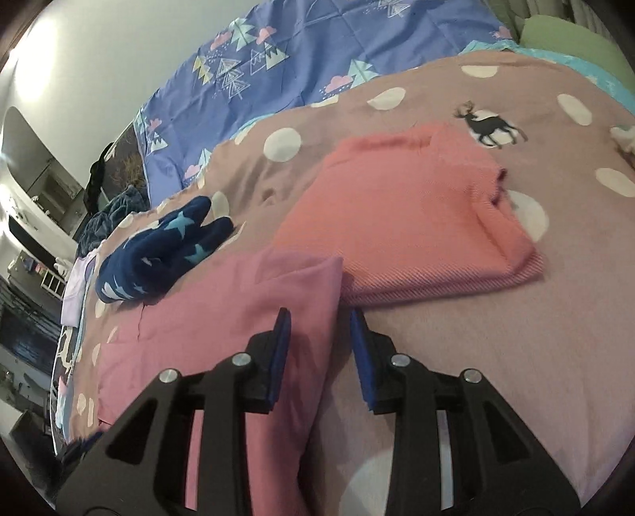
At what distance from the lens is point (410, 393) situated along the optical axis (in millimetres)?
62

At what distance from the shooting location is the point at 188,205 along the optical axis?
0.37m

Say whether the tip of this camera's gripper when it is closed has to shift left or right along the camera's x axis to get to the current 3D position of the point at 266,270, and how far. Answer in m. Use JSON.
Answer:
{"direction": "left", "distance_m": 0.037}

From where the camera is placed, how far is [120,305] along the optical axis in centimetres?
42.8

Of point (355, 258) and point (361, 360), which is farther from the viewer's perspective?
point (355, 258)

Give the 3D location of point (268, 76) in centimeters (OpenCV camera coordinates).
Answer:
(-15.7, -56.2, 62.0)

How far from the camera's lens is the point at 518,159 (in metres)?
0.18

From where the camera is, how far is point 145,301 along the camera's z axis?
0.986 ft

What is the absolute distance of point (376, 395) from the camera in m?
0.07

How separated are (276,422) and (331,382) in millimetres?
36

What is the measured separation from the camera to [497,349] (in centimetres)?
8.5

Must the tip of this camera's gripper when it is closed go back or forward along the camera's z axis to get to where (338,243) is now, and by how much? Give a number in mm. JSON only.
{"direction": "forward", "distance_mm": 30}

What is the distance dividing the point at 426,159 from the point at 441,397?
209 millimetres

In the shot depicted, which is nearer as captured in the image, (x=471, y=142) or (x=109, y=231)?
(x=471, y=142)

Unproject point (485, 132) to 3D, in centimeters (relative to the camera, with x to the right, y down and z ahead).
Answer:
(21.1, -14.9, 22.5)

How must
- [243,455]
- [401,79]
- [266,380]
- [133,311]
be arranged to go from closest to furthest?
[243,455]
[266,380]
[133,311]
[401,79]

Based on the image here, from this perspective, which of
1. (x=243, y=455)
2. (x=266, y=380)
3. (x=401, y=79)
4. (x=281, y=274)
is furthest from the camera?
(x=401, y=79)

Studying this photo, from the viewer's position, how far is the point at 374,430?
87 mm

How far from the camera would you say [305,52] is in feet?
1.86

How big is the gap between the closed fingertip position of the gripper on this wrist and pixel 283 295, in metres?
0.03

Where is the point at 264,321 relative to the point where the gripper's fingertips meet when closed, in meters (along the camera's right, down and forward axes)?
(-0.033, 0.006, 0.012)

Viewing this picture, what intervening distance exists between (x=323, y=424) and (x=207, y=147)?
2.961ft

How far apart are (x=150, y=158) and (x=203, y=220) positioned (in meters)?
0.71

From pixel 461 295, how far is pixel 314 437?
0.10m

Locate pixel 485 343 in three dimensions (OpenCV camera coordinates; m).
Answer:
(0.080, 0.044, 0.091)

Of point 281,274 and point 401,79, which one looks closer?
point 281,274

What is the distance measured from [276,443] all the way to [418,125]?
0.36 meters
